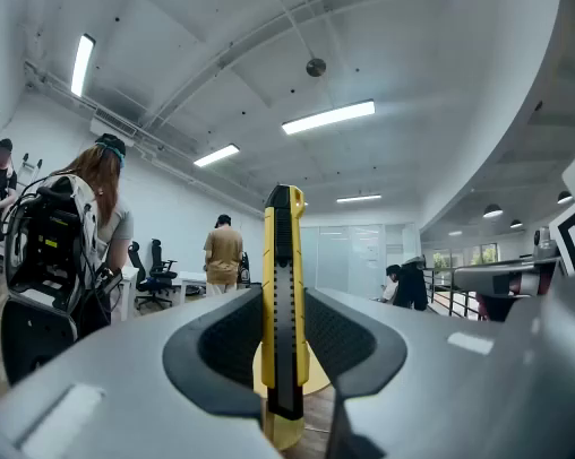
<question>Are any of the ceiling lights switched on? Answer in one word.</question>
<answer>Yes</answer>
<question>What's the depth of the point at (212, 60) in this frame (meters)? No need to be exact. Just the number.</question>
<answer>0.8</answer>
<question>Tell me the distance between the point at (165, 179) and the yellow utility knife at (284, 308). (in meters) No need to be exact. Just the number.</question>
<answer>2.8</answer>
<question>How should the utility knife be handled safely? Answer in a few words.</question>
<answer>By the handle, with the blade retracted.</answer>
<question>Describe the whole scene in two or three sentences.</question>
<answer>A gripper's dark fingers are on either side of a yellow and black utility knife in the foreground. Behind it is a bright white room with strip lights on the ceiling, office chairs and several people. One person with long hair is wearing bulky equipment on their back.</answer>
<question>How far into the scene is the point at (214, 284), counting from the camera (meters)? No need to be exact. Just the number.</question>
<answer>1.1</answer>
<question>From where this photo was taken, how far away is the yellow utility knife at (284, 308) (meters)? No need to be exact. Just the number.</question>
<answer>0.1</answer>
